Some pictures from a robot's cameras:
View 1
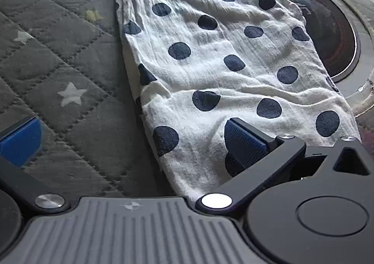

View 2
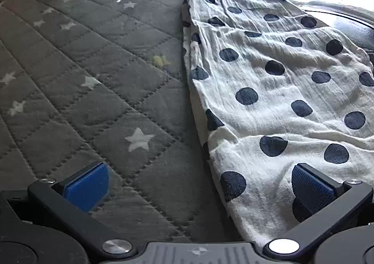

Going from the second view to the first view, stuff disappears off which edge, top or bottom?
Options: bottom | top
top
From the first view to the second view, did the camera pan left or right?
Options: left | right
left
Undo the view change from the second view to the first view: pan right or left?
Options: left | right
left
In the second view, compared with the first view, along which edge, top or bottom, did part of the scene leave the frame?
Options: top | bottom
bottom
